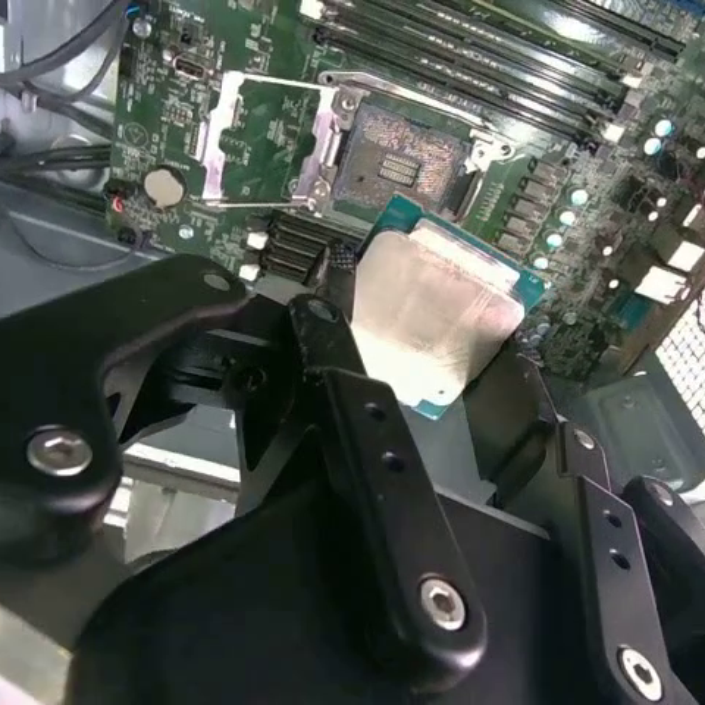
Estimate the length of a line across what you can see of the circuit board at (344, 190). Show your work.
Physical size ≈ 30.2 cm
Opposite edges: (110, 190), (696, 190)
Size in pixels = 696 − 110 = 586 px
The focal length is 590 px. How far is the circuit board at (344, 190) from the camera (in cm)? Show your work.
Depth = focal length × physical size / size in pixels = 590 × 30.2 / 586 = 30.4 cm
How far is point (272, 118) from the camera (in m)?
0.288
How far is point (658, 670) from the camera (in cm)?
6.7
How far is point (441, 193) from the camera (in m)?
0.304
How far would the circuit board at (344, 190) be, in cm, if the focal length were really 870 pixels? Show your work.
Depth = focal length × physical size / size in pixels = 870 × 30.2 / 586 = 44.8 cm
